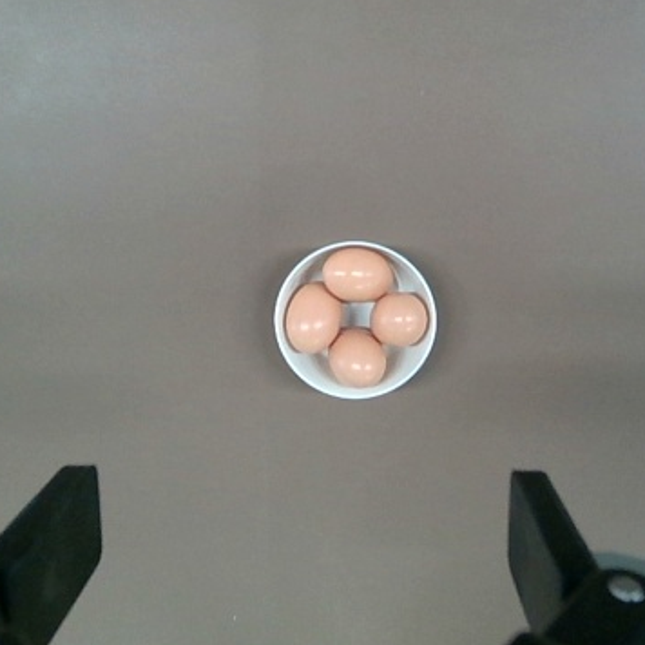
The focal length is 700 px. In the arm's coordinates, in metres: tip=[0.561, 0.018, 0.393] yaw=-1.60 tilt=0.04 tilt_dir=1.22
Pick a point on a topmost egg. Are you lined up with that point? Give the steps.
Topmost egg: at (357, 276)
Spot straight below the gripper: (352, 260)
Gap right in the image: about 0.003 m
Gap up in the image: about -0.011 m
Image right, in the arm's axes = (cos(yaw), sin(yaw)) = (cos(-1.60), sin(-1.60)) = (-0.029, -1.000)
Image up, in the arm's axes = (-sin(yaw), cos(yaw)) = (1.000, -0.029)
Move = gap right * image right + gap up * image up = 0.003 * (-0.029, -1.000) + (-0.011) * (1.000, -0.029) = (-0.011, -0.003) m
Goal = tip + move = (0.561, 0.018) + (-0.011, -0.003) = (0.550, 0.015) m
Length of the move = sqrt((-0.011)^2 + (-0.003)^2) = 0.011 m
Lined up (within 0.02 m)? 0.011 < 0.02, so yes
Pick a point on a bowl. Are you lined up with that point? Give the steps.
Bowl: at (406, 361)
Spot straight below the gripper: (352, 260)
Gap right in the image: about 0.039 m
Gap up in the image: about -0.080 m
Image right, in the arm's axes = (cos(yaw), sin(yaw)) = (cos(-1.60), sin(-1.60)) = (-0.029, -1.000)
Image up, in the arm's axes = (-sin(yaw), cos(yaw)) = (1.000, -0.029)
Move = gap right * image right + gap up * image up = 0.039 * (-0.029, -1.000) + (-0.080) * (1.000, -0.029) = (-0.081, -0.037) m
Goal = tip + move = (0.561, 0.018) + (-0.081, -0.037) = (0.480, -0.019) m
Length of the move = sqrt((-0.081)^2 + (-0.037)^2) = 0.089 m
Lined up (within 0.02 m)? 0.089 >= 0.02, so no
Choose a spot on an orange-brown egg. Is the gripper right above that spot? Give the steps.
Orange-brown egg: at (357, 361)
Spot straight below the gripper: (352, 260)
Gap right in the image: about 0.003 m
Gap up in the image: about -0.074 m
Image right, in the arm's axes = (cos(yaw), sin(yaw)) = (cos(-1.60), sin(-1.60)) = (-0.029, -1.000)
Image up, in the arm's axes = (-sin(yaw), cos(yaw)) = (1.000, -0.029)
Move = gap right * image right + gap up * image up = 0.003 * (-0.029, -1.000) + (-0.074) * (1.000, -0.029) = (-0.074, -0.001) m
Goal = tip + move = (0.561, 0.018) + (-0.074, -0.001) = (0.487, 0.017) m
Length of the move = sqrt((-0.074)^2 + (-0.001)^2) = 0.074 m
Lined up (within 0.02 m)? 0.074 >= 0.02, so no
